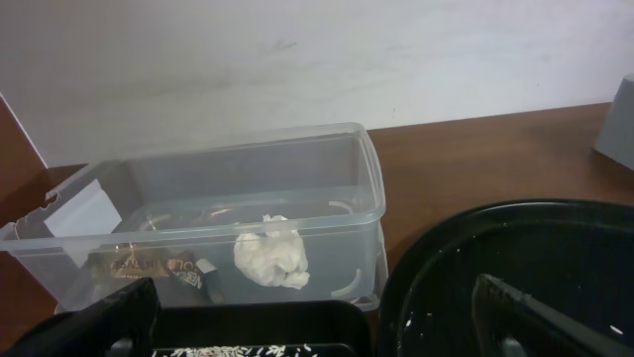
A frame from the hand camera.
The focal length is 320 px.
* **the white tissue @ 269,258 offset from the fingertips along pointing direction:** 141 millimetres
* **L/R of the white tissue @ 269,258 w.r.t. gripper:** left
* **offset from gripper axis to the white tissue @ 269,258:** 39 millimetres to the left and 105 millimetres down
